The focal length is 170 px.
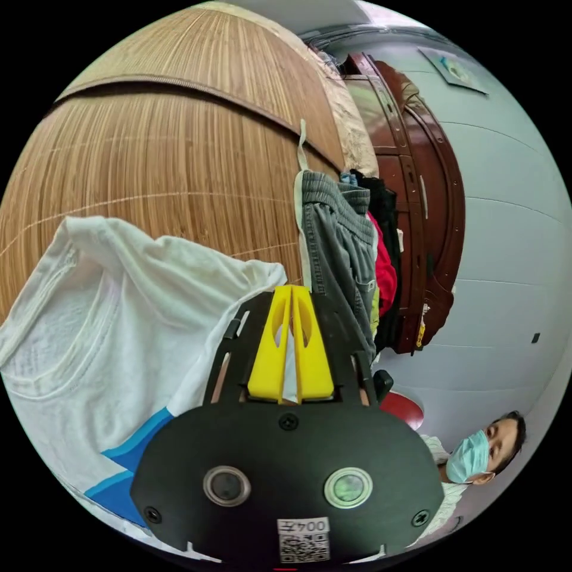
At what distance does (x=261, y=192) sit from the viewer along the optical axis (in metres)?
0.291

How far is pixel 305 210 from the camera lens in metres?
0.378

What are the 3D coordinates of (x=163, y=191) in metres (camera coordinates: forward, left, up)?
(0.154, 0.155, 0.124)

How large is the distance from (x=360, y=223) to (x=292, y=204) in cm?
25.2

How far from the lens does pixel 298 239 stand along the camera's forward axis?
15.49 inches

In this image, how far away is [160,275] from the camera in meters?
0.147

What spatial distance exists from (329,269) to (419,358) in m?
2.263

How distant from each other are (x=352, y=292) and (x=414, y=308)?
1.355 meters

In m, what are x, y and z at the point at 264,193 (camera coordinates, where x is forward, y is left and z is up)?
(0.296, 0.045, 0.190)

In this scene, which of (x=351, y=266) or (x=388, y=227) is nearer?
(x=351, y=266)

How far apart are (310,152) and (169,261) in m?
0.510

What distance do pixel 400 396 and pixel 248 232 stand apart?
287.4 cm

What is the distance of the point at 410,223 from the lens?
1.093 metres

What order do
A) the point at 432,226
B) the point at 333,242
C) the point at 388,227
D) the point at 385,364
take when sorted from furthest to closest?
the point at 385,364 > the point at 432,226 > the point at 388,227 > the point at 333,242

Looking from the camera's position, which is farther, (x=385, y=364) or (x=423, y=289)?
(x=385, y=364)

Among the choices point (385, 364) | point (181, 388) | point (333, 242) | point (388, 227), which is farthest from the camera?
point (385, 364)

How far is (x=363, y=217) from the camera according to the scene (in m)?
0.521

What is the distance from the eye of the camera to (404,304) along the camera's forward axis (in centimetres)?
131.7

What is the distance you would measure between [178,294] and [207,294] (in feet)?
0.129

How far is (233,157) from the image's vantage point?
0.737ft

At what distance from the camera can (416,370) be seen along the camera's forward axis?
1738 mm

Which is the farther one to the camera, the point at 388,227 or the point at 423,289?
the point at 423,289

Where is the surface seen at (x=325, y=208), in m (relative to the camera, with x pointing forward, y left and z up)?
(0.356, -0.087, 0.191)
